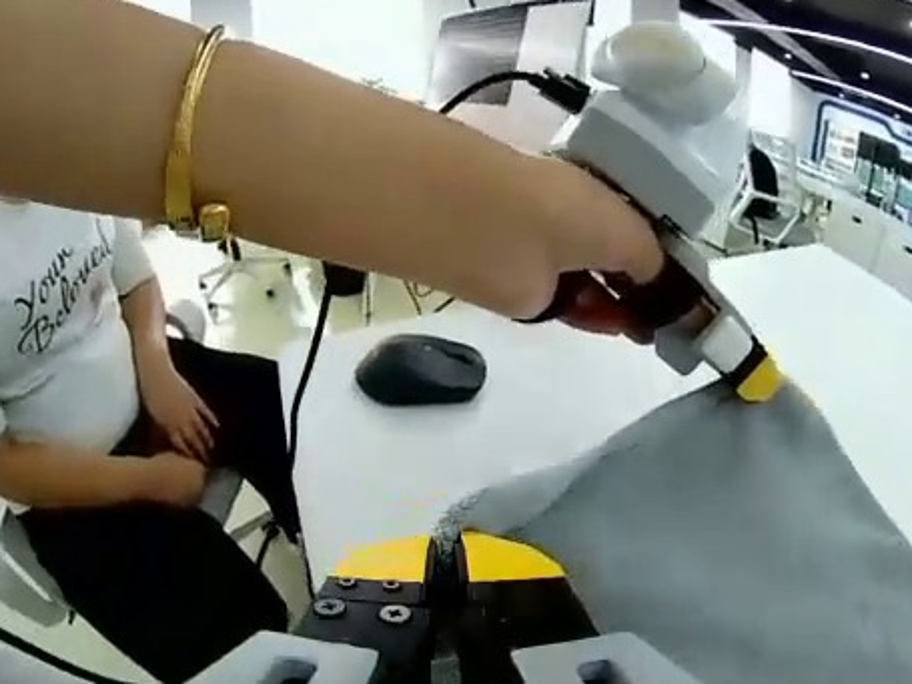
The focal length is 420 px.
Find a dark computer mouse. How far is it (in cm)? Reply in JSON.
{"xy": [407, 370], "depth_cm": 31.3}
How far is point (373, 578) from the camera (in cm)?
8.6
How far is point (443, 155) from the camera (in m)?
0.115
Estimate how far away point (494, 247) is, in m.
0.132
